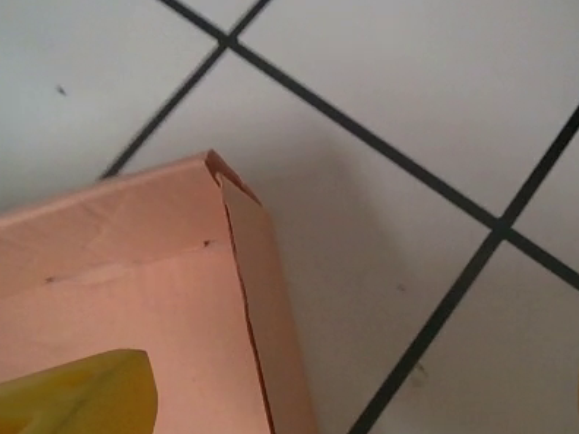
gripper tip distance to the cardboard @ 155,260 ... 0.09 meters
